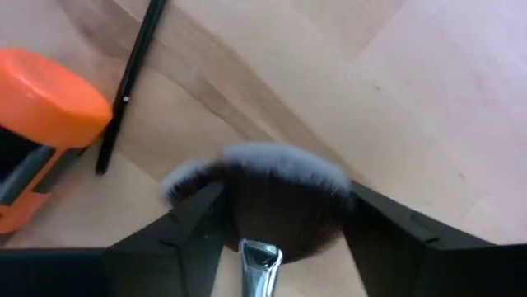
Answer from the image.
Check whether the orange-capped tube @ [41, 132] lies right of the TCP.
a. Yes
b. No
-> b
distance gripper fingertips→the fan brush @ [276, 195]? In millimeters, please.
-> 15 millimeters
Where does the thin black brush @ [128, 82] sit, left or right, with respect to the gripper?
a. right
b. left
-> b
